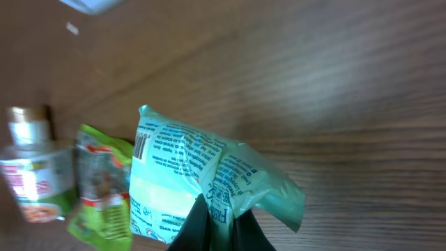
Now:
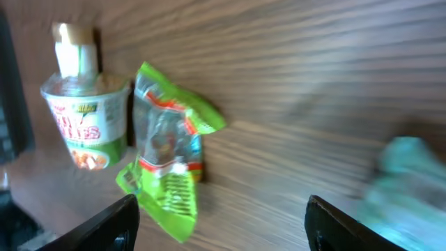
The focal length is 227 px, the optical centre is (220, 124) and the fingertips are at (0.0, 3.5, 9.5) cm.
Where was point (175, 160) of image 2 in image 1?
[111, 193]
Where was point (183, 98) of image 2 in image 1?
[111, 143]
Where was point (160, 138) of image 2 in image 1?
[97, 176]
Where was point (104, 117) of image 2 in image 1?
[53, 171]
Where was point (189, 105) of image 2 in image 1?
[115, 147]
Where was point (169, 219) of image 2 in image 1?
[111, 246]
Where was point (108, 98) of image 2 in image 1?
[55, 155]
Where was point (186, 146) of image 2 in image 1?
[120, 180]
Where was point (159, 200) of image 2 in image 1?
[103, 231]
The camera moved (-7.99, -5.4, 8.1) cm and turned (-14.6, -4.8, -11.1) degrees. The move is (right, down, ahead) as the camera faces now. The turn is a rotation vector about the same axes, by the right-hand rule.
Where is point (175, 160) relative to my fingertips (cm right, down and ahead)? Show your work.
In image 1: (111, 193)
Lens distortion: small
Corrected for the turn = (111, 193) rotated by (14.6, 4.8, 11.1) degrees = (131, 113)
Disparity in y = 113 - 160 = -47 px
Pixels from centre = 113 - 124 = -11 px
Depth = (focal length * move down - pixels from centre * move ahead) / disparity = (227 * (-5.4) - (-11) * 8.1) / (-47) = (-1225.8 - (-89.1)) / (-47) = -1136.7 / (-47) = 24.2 cm
Right of the camera = (x - centre x) * depth / focal length = (175 - 220) * 24.2 / 227 = -4.8 cm
Down from the camera = (y - centre y) * depth / focal length = (160 - 124) * 24.2 / 227 = 3.8 cm
Offset = (right, down, depth) - fingertips = (-4.8, 3.8, 24.2) - (0.0, 3.5, 9.5) = (-4.8, 0.3, 14.7) cm
Between the fingers? no
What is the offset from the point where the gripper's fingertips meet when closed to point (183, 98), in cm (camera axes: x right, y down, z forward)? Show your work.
In image 1: (111, 143)
Lens distortion: small
Corrected for the turn = (111, 143) rotated by (14.6, 4.8, 11.1) degrees = (135, 66)
Disparity in x = 135 - 183 = -48 px
Pixels from centre = 135 - 220 = -85 px
Depth = (focal length * move right - pixels from centre * move ahead) / disparity = (227 * (-7.99) - (-85) * 8.1) / (-48) = (-1813.73 - (-688.5)) / (-48) = -1125.23 / (-48) = 23.4 cm
Right of the camera = (x - centre x) * depth / focal length = (183 - 220) * 23.4 / 227 = -3.8 cm
Down from the camera = (y - centre y) * depth / focal length = (98 - 124) * 23.4 / 227 = -2.7 cm
Offset = (right, down, depth) - fingertips = (-3.8, -2.7, 23.4) - (0.0, 3.5, 9.5) = (-3.8, -6.2, 13.9) cm
Between the fingers? no
